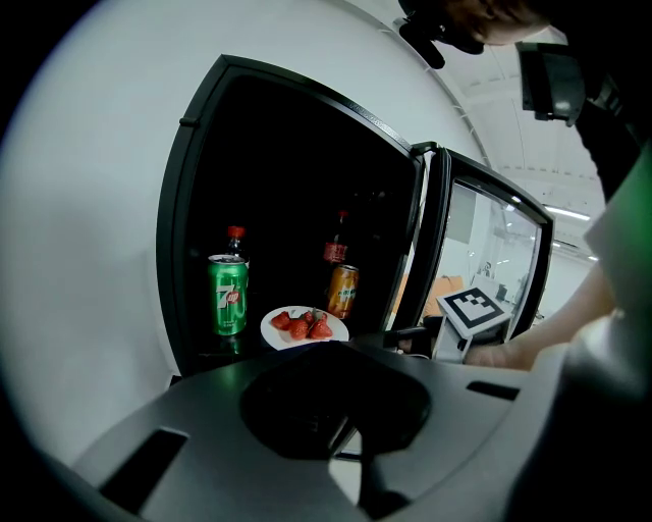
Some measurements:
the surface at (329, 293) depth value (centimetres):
33.2
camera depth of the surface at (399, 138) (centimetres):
20.6
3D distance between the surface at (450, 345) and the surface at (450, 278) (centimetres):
152.8
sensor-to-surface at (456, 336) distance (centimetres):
11.3
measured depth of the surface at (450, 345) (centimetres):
11.0
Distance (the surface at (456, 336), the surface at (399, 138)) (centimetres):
29.8
